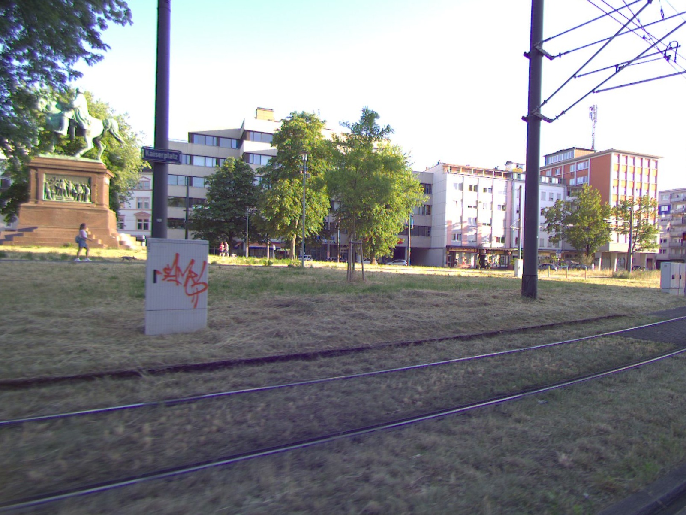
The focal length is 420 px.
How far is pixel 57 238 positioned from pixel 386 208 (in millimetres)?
33909

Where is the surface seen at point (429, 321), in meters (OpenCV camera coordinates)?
(1.60, 1.13, 7.68)

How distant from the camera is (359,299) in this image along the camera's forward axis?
9.05 m

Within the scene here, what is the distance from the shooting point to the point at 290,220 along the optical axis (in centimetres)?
4635

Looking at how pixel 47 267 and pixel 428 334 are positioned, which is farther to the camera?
pixel 47 267

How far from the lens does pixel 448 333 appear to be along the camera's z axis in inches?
283

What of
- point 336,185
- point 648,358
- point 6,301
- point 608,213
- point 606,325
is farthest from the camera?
point 608,213

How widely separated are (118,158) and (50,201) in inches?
737

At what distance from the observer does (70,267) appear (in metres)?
13.7

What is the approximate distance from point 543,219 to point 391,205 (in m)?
37.0

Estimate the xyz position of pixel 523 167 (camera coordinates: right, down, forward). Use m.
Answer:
(5.04, -2.41, 11.55)

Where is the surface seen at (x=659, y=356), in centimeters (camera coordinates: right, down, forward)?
(476, 143, 610)

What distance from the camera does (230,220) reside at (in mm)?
53107

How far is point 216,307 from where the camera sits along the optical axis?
7.63 meters

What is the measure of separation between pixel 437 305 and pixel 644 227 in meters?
80.0

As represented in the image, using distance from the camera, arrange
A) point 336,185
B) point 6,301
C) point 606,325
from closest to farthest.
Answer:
point 6,301 → point 606,325 → point 336,185

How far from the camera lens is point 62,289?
9.30 meters

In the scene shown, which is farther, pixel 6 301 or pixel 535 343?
pixel 6 301

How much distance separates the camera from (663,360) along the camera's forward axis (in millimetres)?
5980

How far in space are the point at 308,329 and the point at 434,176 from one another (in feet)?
250

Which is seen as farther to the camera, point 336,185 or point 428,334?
point 336,185

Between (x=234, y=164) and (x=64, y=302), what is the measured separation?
169 feet

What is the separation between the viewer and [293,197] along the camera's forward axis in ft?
143
